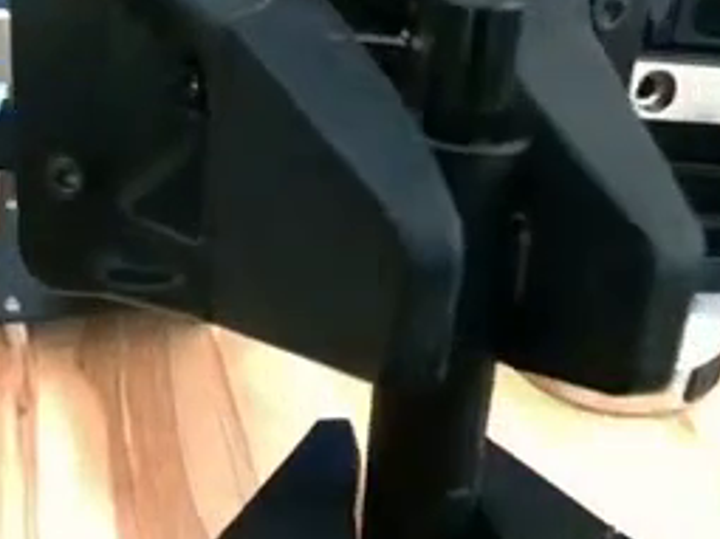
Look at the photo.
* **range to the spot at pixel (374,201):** 7 centimeters
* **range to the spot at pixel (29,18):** 10 centimeters
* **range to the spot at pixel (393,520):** 8 centimeters
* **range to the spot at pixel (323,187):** 7 centimeters
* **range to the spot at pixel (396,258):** 7 centimeters
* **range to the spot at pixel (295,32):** 8 centimeters
